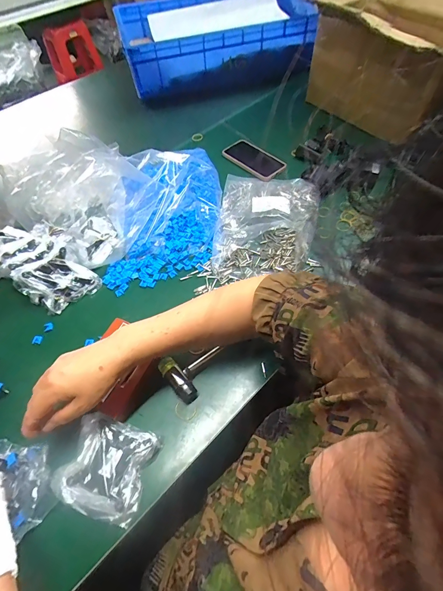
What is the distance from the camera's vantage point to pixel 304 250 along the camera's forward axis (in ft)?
2.000

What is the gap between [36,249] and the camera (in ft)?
1.900

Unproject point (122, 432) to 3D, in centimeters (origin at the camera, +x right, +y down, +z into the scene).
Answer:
(-13.9, 19.4, 43.2)

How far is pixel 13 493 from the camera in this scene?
0.390 metres

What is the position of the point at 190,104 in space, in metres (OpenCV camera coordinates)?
(-0.110, -0.685, 1.102)

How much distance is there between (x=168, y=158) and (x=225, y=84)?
19.28 inches

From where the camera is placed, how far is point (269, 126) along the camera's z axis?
1.177 m

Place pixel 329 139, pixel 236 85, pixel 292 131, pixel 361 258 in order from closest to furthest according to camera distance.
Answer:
pixel 361 258 < pixel 329 139 < pixel 236 85 < pixel 292 131

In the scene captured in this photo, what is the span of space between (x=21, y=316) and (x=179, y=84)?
33.82 inches

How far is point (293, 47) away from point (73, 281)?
94.5 centimetres

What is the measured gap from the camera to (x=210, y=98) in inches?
42.44

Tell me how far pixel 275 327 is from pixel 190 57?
925mm

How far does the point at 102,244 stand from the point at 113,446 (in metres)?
0.391

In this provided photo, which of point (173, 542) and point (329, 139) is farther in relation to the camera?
point (329, 139)

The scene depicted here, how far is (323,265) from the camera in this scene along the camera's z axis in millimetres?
606

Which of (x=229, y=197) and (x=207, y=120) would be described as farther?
(x=207, y=120)

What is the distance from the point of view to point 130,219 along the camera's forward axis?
2.193ft

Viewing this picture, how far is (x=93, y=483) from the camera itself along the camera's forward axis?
40.1 centimetres

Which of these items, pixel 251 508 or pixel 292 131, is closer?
pixel 251 508

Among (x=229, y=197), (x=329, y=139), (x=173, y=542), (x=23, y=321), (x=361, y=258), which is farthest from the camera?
(x=329, y=139)

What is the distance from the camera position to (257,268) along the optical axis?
595mm

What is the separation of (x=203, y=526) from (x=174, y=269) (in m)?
0.417

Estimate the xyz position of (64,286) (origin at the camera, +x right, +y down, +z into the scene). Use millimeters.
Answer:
(-291, -17, 569)
